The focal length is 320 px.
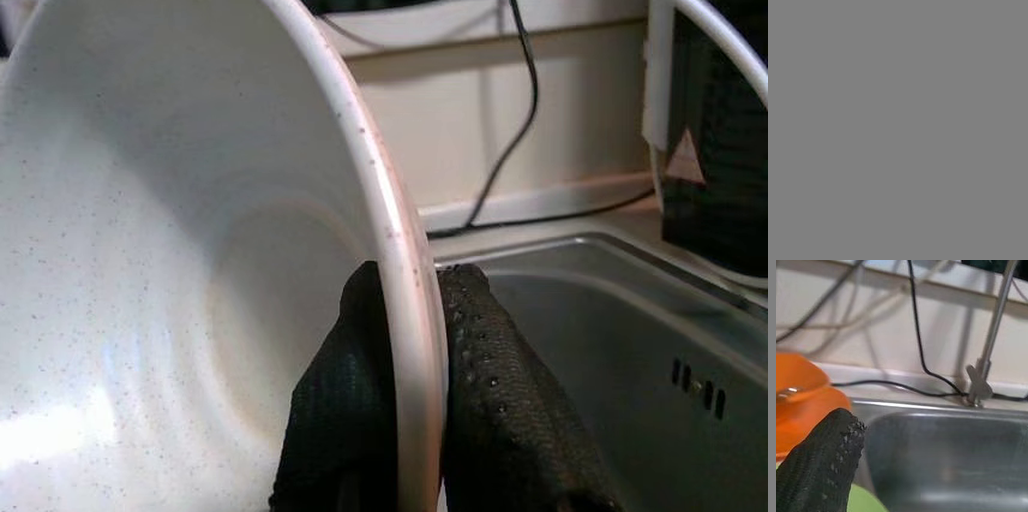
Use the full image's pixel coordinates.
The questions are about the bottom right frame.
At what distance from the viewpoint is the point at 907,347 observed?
57.4 centimetres

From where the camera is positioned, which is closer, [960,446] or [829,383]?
[829,383]

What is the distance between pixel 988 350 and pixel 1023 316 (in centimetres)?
13.0

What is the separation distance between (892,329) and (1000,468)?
0.332 meters

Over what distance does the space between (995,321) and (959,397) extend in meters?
0.155

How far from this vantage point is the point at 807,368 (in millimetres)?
428

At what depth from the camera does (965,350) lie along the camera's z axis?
0.603 m

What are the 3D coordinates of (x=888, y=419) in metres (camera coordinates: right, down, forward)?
(-0.020, 0.052, 0.470)

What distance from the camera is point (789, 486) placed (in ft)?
0.212

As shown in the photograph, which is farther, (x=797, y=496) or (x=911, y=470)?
(x=911, y=470)

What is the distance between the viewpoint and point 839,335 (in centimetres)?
53.5

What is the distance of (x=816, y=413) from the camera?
40.7 cm

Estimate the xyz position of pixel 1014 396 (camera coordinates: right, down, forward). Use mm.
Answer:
(241, 23, 649)

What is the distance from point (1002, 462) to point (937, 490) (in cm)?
14.0

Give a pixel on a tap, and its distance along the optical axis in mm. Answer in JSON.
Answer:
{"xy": [995, 330], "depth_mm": 533}

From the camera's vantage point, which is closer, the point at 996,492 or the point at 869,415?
the point at 869,415

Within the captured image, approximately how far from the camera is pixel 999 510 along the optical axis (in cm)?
57.1

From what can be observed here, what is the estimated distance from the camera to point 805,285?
495 millimetres
